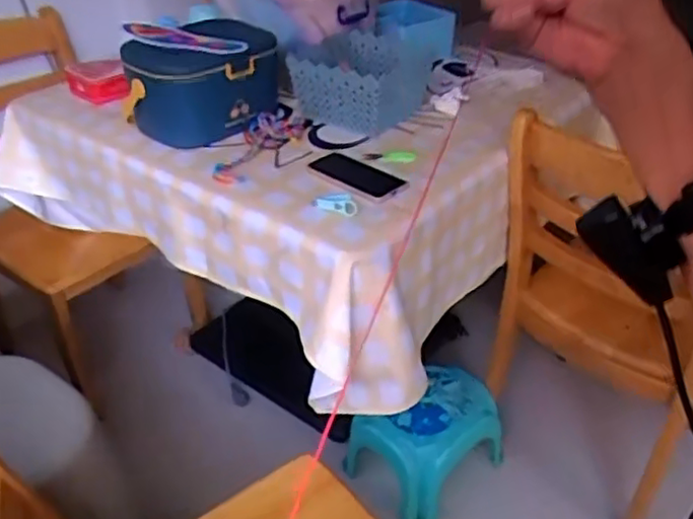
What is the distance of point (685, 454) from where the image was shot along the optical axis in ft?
4.36

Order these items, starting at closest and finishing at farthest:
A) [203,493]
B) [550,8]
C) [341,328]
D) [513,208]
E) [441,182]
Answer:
[550,8], [341,328], [441,182], [513,208], [203,493]

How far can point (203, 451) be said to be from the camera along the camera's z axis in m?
1.68

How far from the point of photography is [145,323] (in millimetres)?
1933

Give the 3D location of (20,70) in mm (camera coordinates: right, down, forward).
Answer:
(-833, -484, 1736)

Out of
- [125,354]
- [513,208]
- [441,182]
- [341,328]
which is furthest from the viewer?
[125,354]

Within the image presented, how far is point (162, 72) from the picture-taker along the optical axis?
1.22 m

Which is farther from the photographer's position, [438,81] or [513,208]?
[438,81]

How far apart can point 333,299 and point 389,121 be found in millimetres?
481

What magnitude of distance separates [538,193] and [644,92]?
1.04m

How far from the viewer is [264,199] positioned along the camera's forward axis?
107.4cm

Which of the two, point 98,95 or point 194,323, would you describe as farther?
point 194,323

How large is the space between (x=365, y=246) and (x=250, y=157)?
14.76 inches

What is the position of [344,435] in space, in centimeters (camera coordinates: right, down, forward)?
(-0.5, 44.2, 170.1)

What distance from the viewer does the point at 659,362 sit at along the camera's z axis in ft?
4.47

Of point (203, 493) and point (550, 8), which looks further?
point (203, 493)

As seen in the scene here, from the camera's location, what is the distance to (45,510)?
2.607 ft

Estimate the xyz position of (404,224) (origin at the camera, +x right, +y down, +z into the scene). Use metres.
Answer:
(0.090, -0.054, 1.050)

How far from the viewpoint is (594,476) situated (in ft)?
5.55

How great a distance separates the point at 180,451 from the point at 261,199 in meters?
0.86

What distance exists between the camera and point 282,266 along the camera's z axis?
3.548 feet

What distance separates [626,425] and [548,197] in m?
0.67

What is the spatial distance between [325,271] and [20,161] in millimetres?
799
